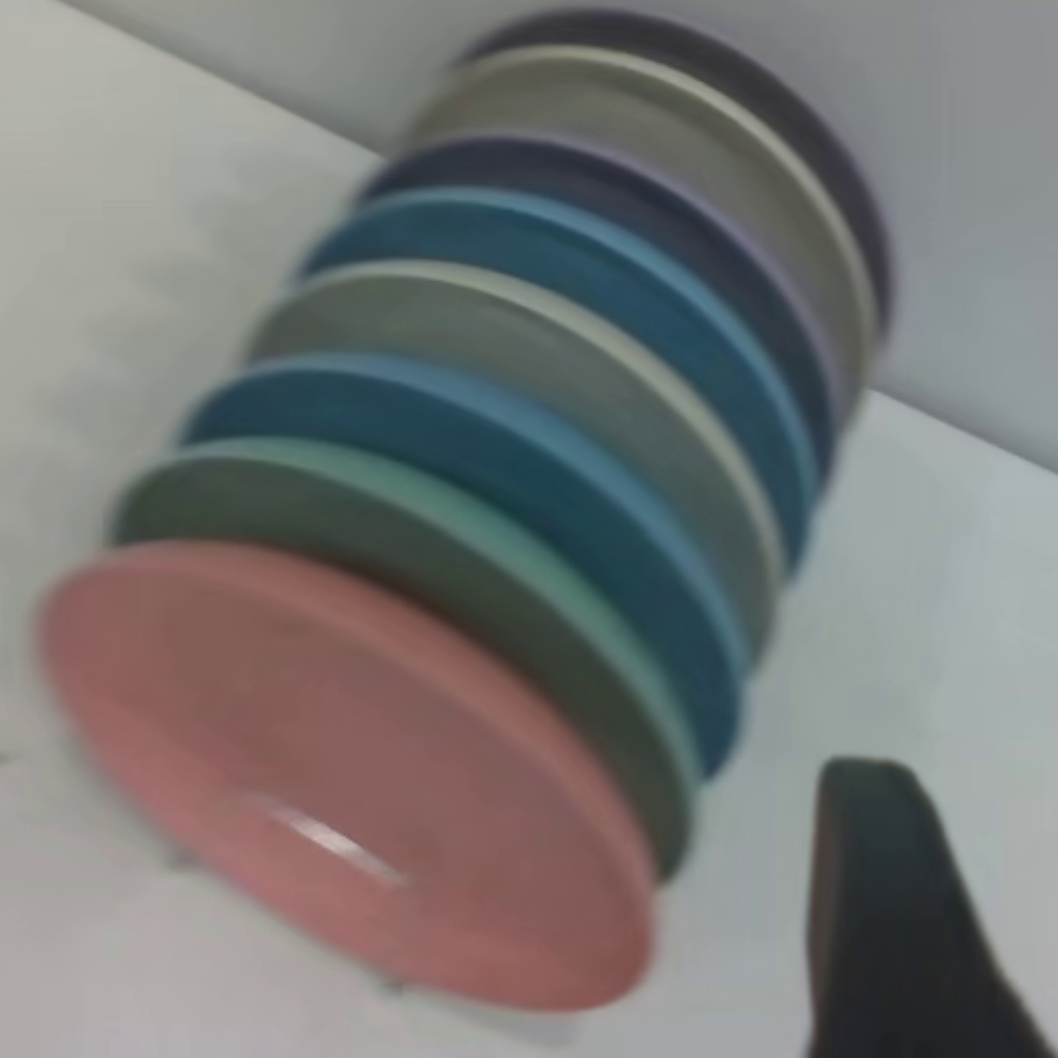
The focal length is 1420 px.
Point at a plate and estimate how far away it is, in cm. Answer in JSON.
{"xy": [440, 421], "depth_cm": 37.3}
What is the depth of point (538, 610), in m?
0.36
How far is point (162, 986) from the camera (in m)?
0.48
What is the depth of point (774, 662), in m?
0.60
